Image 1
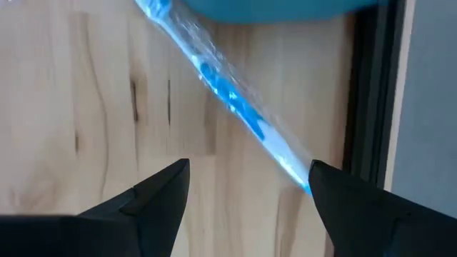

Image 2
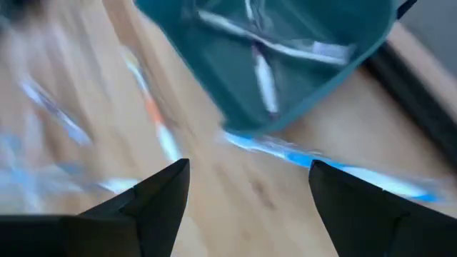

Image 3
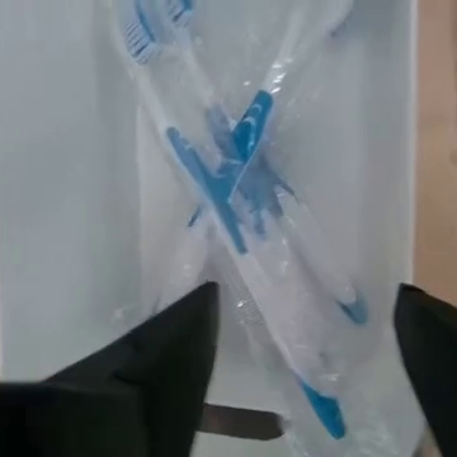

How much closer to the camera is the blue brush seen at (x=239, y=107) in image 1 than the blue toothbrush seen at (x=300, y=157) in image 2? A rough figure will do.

7 cm

